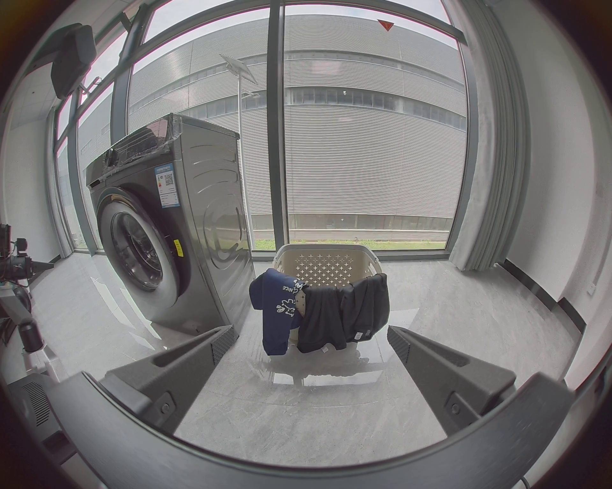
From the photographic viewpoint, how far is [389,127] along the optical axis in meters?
0.905

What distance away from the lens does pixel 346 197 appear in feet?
3.720

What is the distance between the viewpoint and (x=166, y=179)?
0.322 metres

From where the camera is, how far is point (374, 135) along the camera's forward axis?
3.077 ft

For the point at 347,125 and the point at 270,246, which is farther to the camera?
the point at 270,246

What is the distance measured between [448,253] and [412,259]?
0.414 meters

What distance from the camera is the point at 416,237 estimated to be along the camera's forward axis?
4.105ft

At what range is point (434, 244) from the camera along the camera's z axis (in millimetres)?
1272

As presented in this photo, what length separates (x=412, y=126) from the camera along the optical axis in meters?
0.882

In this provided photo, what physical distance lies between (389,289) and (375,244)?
448mm

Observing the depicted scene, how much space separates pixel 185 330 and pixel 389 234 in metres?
1.460

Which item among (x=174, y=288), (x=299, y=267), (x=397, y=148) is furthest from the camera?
(x=397, y=148)

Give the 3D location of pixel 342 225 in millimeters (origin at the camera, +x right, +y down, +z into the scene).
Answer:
(269, -137, 1224)

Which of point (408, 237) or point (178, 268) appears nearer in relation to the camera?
point (178, 268)

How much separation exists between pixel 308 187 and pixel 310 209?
0.155 m

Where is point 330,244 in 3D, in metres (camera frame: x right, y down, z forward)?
(0.103, 0.004, 0.714)

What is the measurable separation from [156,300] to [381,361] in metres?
0.930

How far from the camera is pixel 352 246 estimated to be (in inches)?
27.89

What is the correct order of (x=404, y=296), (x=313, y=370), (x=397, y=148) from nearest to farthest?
(x=313, y=370), (x=404, y=296), (x=397, y=148)

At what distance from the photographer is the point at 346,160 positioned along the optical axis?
40.30 inches

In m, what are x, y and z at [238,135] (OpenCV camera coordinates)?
(-0.303, -0.488, 0.631)

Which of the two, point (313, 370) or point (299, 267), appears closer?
point (313, 370)

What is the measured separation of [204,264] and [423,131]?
1505 mm
